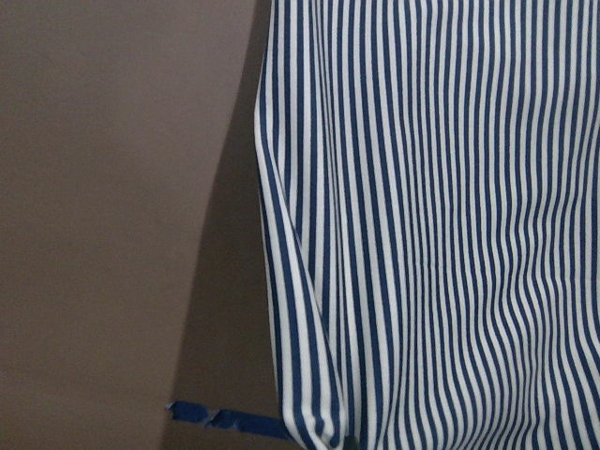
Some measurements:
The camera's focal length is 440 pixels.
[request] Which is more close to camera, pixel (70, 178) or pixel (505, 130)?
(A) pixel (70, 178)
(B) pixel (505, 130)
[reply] A
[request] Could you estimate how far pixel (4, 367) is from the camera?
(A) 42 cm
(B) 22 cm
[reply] B
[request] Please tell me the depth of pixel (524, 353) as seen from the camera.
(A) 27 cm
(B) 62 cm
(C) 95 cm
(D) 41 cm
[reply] A
